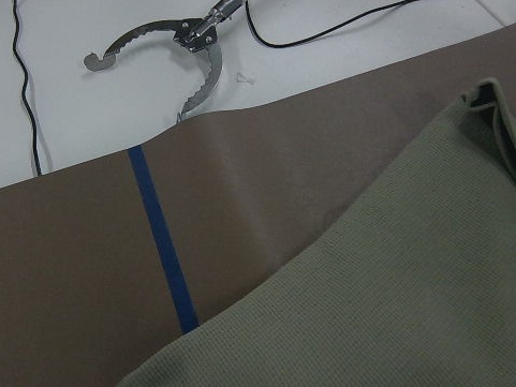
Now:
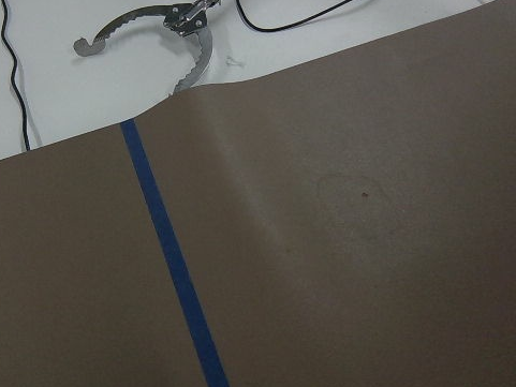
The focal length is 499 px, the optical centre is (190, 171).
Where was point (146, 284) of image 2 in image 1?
[150, 317]
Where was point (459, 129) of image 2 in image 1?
[469, 162]
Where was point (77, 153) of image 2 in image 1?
[85, 180]
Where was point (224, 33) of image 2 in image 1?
[234, 49]
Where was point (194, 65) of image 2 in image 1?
[204, 83]
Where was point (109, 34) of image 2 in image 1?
[120, 49]
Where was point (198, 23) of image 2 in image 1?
[209, 38]
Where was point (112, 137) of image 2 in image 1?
[119, 164]
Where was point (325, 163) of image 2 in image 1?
[332, 195]
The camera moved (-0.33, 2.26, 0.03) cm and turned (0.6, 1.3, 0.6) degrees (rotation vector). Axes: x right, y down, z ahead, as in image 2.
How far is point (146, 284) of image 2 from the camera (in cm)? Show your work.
In image 1: (150, 317)
Lens distortion: small
Corrected for the turn = (150, 317) rotated by (-0.6, -1.3, -0.6) degrees = (140, 323)
Disparity in y = 323 - 284 = 39 px
Pixels from centre = 323 - 171 = 152 px
Depth = (focal length * move down - pixels from centre * move ahead) / disparity = (499 * 2.26 - 152 * 0.03) / 39 = (1127.74 - 4.56) / 39 = 1123.18 / 39 = 28.8 cm
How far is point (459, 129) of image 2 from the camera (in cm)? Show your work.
In image 1: (469, 162)
Lens distortion: small
Corrected for the turn = (469, 162) rotated by (-0.6, -1.3, -0.6) degrees = (454, 164)
Disparity in y = 164 - 129 = 35 px
Pixels from centre = 164 - 171 = -7 px
Depth = (focal length * move down - pixels from centre * move ahead) / disparity = (499 * 2.26 - (-7) * 0.03) / 35 = (1127.74 - (-0.21)) / 35 = 1127.95 / 35 = 32.2 cm
